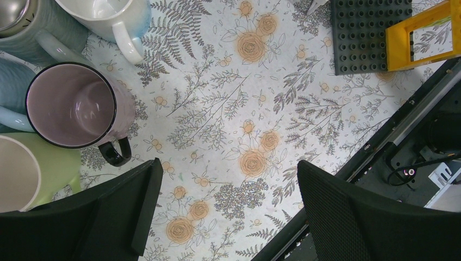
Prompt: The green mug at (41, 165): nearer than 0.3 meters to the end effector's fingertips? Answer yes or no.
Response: Yes

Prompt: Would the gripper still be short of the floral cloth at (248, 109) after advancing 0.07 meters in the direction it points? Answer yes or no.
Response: Yes

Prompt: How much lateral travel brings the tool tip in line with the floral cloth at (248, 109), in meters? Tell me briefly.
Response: 0.027 meters to the right or so.

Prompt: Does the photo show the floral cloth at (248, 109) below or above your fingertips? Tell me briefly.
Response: In the photo, the floral cloth at (248, 109) is above the fingertips.

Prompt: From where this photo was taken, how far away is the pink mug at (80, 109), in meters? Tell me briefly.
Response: Estimated at 0.319 meters.

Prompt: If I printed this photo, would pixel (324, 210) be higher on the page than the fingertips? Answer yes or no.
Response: No.

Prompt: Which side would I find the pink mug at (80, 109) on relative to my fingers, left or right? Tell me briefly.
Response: Easy: left.

